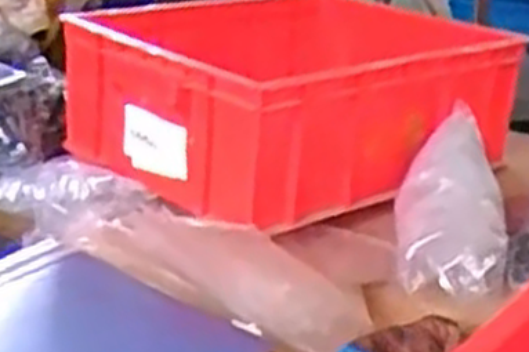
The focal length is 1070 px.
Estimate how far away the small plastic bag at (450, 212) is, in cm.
90.6
